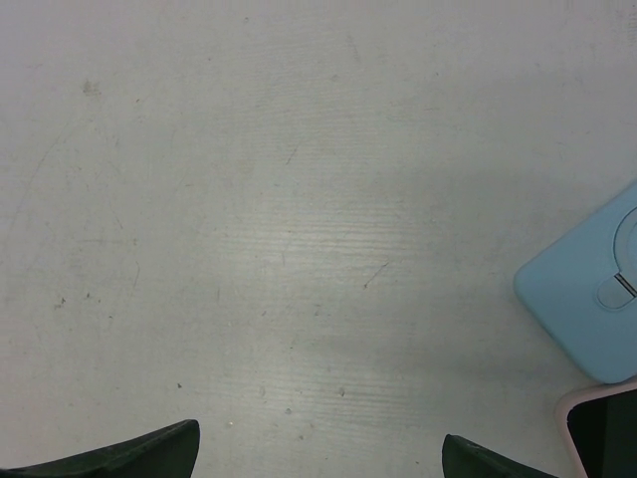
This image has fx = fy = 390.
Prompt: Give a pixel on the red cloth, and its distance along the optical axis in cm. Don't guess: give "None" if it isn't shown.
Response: None

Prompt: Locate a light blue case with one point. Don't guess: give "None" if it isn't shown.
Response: (587,299)

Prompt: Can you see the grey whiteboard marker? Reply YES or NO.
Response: NO

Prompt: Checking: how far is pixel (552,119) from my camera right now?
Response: I'd estimate 21.0 centimetres.

